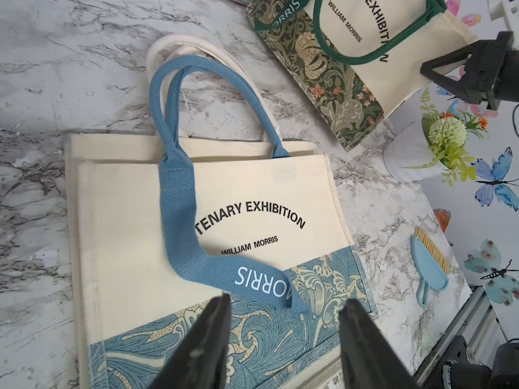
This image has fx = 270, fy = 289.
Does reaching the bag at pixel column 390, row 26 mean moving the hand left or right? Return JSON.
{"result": "right"}
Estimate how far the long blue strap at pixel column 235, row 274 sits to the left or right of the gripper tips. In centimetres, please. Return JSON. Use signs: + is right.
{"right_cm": -5.3}
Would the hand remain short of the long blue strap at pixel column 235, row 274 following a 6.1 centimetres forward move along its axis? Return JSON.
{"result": true}
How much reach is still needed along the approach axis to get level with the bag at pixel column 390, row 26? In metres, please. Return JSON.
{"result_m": 0.362}
